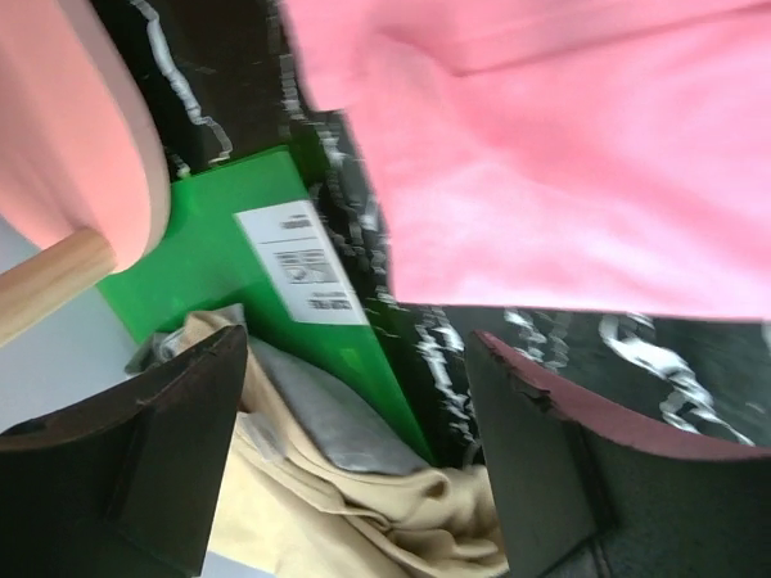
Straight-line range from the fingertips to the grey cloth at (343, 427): 123 mm.
